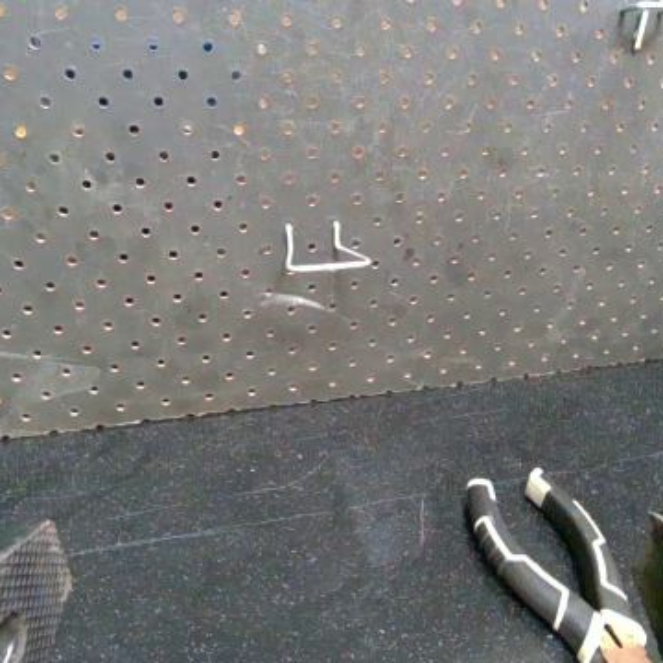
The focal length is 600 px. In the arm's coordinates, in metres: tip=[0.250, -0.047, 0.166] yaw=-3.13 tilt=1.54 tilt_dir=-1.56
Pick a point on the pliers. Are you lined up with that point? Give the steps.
Pliers: at (597, 627)
Spot straight below the gripper: below the image
Gap right in the image ≈ 0.108 m
Gap up in the image ≈ 0.094 m
Image right, in the arm's axes = (cos(yaw), sin(yaw)) = (cos(-3.13), sin(-3.13)) = (-1.000, -0.012)
Image up, in the arm's axes = (-sin(yaw), cos(yaw)) = (0.012, -1.000)
Move = gap right × image right + gap up × image up = 0.108 × (-1.000, -0.012) + 0.094 × (0.012, -1.000) = (-0.107, -0.095) m
New position = tip + move = (0.250, -0.047) + (-0.107, -0.095) = (0.143, -0.142) m
Length of the move = √((-0.107)² + (-0.095)²) = 0.143 m
Lined up (within 0.02 m)? 0.143 ≥ 0.02, so no
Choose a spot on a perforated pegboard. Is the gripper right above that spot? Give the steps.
Perforated pegboard: at (41, 168)
Spot straight below the gripper: below the image
Gap right in the image ≈ -0.161 m
Gap up in the image ≈ 0.218 m
Image right, in the arm's axes = (cos(yaw), sin(yaw)) = (cos(-3.13), sin(-3.13)) = (-1.000, -0.012)
Image up, in the arm's axes = (-sin(yaw), cos(yaw)) = (0.012, -1.000)
Move = gap right × image right + gap up × image up = -0.161 × (-1.000, -0.012) + 0.218 × (0.012, -1.000) = (0.164, -0.216) m
New position = tip + move = (0.250, -0.047) + (0.164, -0.216) = (0.414, -0.263) m
Length of the move = √(0.164² + (-0.216)²) = 0.271 m
Lined up (within 0.02 m)? 0.271 ≥ 0.02, so no
